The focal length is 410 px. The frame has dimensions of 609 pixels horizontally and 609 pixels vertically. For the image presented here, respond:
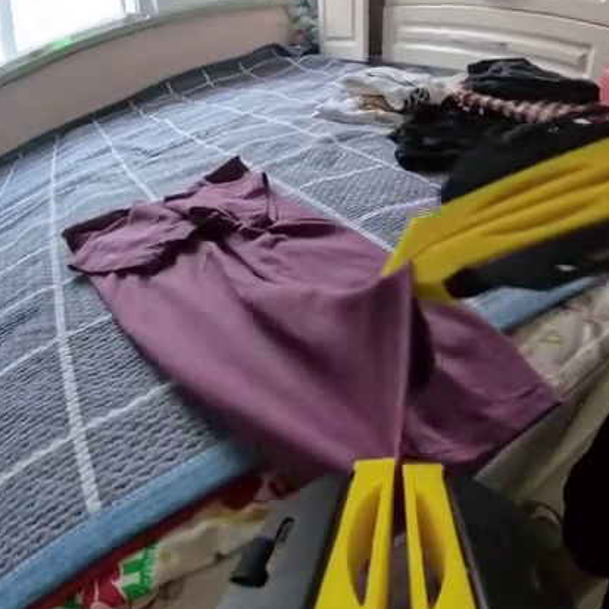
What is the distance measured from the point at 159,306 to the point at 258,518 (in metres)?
0.254

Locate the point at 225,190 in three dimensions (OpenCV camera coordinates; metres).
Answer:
(-0.124, -0.181, 0.665)

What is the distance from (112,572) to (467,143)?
0.808m

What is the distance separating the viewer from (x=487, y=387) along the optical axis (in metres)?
0.305

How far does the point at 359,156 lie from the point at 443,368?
56.2 cm

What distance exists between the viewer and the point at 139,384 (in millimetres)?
354

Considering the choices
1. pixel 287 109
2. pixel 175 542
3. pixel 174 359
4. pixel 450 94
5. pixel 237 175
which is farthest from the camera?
pixel 287 109

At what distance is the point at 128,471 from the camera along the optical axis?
0.890ft

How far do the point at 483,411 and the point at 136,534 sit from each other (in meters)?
0.263

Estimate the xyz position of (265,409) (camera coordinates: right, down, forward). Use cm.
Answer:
(-2.7, 6.7, 27.0)

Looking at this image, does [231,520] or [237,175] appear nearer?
[231,520]

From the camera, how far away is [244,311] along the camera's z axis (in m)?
0.381

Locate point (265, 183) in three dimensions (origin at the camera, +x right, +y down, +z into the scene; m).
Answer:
(-0.063, -0.189, 0.660)

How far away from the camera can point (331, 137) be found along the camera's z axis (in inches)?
33.92

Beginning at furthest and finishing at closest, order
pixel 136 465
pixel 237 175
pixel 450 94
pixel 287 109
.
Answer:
1. pixel 287 109
2. pixel 450 94
3. pixel 237 175
4. pixel 136 465

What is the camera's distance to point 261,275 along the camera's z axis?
1.457ft

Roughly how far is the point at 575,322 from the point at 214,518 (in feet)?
1.251

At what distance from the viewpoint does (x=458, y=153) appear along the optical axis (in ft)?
2.241

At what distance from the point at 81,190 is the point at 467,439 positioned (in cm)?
94.6

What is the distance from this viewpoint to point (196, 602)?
20.8cm

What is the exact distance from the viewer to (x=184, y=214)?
58.4 cm

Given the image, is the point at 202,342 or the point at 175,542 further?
the point at 202,342

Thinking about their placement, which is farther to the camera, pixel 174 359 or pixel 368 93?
pixel 368 93
